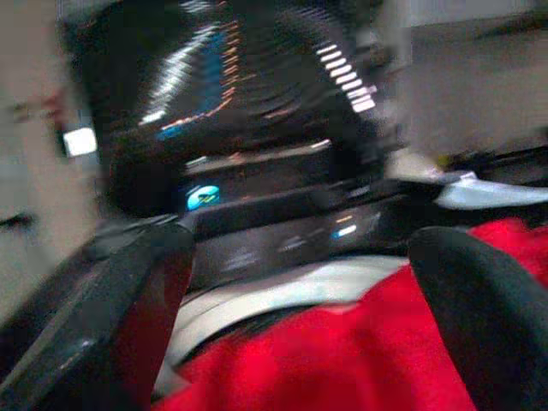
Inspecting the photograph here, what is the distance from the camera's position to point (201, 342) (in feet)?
1.870

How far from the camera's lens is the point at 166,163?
48.4 centimetres

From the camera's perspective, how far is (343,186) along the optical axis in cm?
57.9

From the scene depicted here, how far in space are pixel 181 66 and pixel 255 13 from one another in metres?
0.133

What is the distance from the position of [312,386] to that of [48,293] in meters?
0.289

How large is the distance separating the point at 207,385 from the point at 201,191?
39.1 centimetres

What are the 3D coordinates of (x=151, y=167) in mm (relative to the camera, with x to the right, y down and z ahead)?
(-178, -52, 483)

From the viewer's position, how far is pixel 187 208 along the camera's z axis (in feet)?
1.748

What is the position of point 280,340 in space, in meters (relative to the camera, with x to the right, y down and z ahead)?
(0.001, 0.076, 0.192)

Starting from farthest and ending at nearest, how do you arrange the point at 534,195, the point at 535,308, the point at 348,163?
the point at 348,163 > the point at 534,195 > the point at 535,308

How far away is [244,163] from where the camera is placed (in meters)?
0.525

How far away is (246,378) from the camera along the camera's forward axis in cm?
17.4

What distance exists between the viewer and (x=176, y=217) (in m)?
0.531

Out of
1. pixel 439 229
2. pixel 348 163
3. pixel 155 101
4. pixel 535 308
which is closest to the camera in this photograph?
pixel 535 308

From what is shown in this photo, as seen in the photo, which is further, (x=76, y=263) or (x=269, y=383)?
(x=76, y=263)

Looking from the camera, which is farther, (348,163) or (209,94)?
(348,163)

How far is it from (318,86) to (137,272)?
1.607 ft

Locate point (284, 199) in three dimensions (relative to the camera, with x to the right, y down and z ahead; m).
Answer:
(0.011, -0.007, 0.565)

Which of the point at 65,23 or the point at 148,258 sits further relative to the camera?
the point at 65,23

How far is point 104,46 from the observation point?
46.4cm

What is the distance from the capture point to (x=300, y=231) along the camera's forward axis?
22.91 inches

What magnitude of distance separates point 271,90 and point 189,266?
1.432ft

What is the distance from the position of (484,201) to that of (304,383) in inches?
14.42
